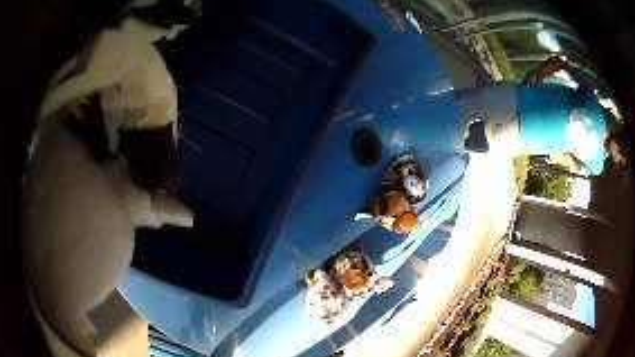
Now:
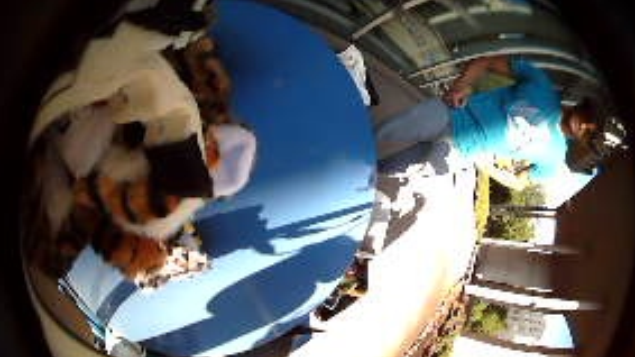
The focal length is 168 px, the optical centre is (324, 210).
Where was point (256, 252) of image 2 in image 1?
[395, 249]
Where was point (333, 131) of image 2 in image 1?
[437, 120]
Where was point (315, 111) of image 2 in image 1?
[424, 101]
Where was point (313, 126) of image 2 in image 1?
[425, 119]
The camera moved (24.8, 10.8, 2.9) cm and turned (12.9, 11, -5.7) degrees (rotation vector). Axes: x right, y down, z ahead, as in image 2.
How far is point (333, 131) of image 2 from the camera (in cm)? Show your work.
Same point in image 1: (437, 120)
Lens distortion: too large to triangulate
Depth by eye ≈ 49.0 cm
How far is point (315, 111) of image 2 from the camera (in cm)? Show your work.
Same point in image 1: (424, 101)
Lens distortion: too large to triangulate
Depth by eye ≈ 44.7 cm
